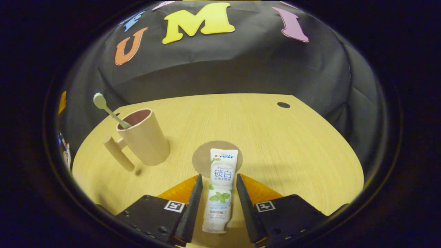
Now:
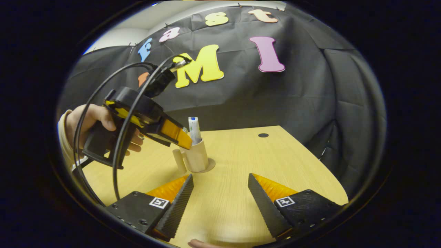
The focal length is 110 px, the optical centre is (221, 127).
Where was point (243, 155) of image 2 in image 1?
[279, 135]
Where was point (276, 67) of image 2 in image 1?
[301, 37]
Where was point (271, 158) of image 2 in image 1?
[312, 139]
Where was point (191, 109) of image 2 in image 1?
[183, 66]
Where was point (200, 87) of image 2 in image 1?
[198, 41]
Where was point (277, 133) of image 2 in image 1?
[298, 105]
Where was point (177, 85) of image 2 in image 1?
[164, 41]
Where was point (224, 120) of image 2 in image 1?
[229, 82]
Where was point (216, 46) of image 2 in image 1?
[227, 4]
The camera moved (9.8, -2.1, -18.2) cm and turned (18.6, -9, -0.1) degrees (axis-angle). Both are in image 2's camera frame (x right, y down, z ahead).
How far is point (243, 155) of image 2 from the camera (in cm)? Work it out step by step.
In image 1: (279, 135)
Lens distortion: too large to triangulate
Depth ≈ 38.2 cm
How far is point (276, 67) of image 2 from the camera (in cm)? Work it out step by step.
In image 1: (301, 37)
Lens distortion: too large to triangulate
Depth ≈ 47.1 cm
